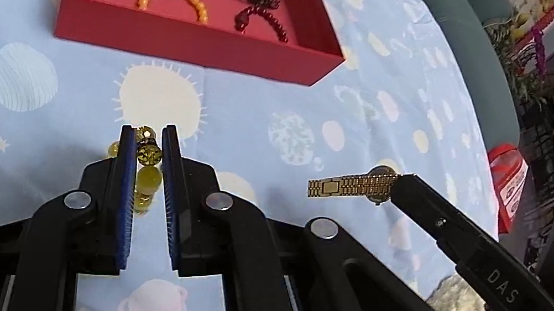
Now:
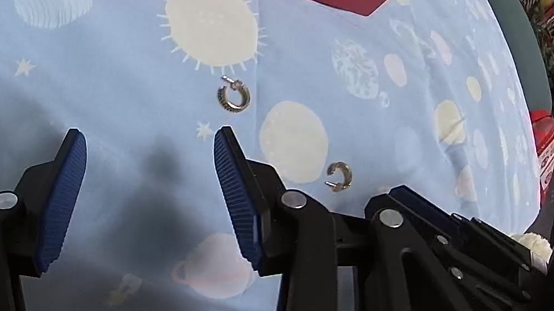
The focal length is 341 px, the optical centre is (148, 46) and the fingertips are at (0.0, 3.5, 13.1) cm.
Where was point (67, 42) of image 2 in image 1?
[36, 123]
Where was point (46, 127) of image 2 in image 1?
[20, 194]
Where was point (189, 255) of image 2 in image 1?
[133, 294]
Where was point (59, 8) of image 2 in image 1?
[30, 94]
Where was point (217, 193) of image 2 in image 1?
[157, 236]
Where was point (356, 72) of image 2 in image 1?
[292, 141]
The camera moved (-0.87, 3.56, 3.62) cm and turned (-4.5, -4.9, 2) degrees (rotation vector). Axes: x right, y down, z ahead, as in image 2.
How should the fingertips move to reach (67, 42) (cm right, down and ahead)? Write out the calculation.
In image 1: (36, 123)
Lens distortion: too large to triangulate
Depth ≈ 16.9 cm
Right of the camera = (x - centre x) × depth / focal length = (67 - 148) × 16.9 / 341 = -4.0 cm
Down from the camera = (y - centre y) × depth / focal length = (42 - 46) × 16.9 / 341 = -0.2 cm
Offset = (right, down, depth) - fingertips = (-4.0, -0.2, 16.9) - (0.0, 3.5, 13.1) = (-4.0, -3.7, 3.8) cm
Is that point where the fingertips would close? no
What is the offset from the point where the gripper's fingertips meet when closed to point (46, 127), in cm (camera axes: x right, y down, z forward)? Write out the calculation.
In image 1: (20, 194)
Lens distortion: too large to triangulate
Depth ≈ 14.5 cm
Right of the camera ≈ -4.5 cm
Down from the camera ≈ 3.6 cm
Offset = (right, down, depth) - fingertips = (-4.5, 3.6, 14.5) - (0.0, 3.5, 13.1) = (-4.5, 0.1, 1.4) cm
Is that point where the fingertips would close? maybe
